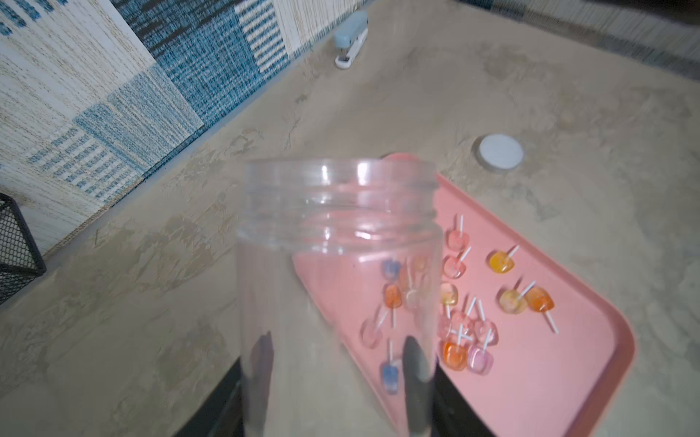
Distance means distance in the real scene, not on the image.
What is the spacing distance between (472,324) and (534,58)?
0.405 meters

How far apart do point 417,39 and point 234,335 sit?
0.529 meters

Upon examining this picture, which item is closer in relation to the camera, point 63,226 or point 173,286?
point 173,286

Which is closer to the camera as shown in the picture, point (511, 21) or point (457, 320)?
point (457, 320)

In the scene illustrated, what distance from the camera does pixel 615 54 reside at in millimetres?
374

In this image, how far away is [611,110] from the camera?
33.4cm

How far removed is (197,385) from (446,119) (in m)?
0.444

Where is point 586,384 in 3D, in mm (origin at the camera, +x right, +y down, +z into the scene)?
(221, 144, 218)

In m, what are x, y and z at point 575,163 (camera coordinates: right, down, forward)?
(0.300, -0.057, 0.309)

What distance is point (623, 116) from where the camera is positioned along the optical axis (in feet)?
1.074

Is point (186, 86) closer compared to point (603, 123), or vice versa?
point (603, 123)

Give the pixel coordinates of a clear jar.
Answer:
(341,211)

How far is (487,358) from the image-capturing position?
23.3 cm

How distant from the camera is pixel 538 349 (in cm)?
23.2

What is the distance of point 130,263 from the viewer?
0.335 metres

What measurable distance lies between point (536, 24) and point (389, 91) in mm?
287

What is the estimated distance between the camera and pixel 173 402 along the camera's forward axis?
0.846 feet

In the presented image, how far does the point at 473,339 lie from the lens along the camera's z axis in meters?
0.240
